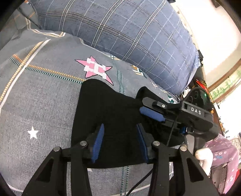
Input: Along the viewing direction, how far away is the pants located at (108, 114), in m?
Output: about 0.142 m
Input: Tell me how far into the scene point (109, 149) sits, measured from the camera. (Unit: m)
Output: about 0.119 m
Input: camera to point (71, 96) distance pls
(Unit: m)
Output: about 0.130 m
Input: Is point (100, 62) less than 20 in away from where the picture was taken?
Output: yes
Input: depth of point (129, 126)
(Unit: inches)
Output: about 6.0 in
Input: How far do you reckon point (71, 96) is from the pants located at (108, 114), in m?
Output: about 0.065 m
